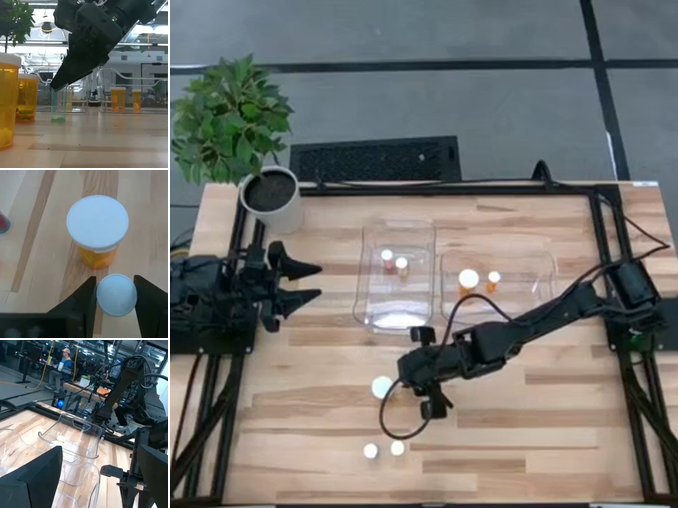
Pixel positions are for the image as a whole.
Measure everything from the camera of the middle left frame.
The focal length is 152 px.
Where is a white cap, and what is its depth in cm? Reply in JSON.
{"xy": [116, 295], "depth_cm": 9.7}
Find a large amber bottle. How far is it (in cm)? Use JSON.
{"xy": [97, 221], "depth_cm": 10.8}
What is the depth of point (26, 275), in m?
0.163
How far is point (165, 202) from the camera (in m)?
0.197
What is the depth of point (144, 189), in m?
0.205
